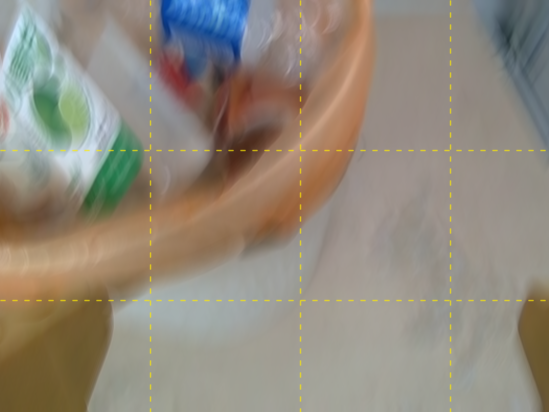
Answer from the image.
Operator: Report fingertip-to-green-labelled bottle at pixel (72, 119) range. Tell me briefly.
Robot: Approximately 148 mm.
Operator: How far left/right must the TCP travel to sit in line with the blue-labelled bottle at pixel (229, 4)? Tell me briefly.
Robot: Close to 39 mm to the left.
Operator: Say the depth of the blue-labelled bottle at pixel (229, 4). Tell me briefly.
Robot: 187 mm from the camera.
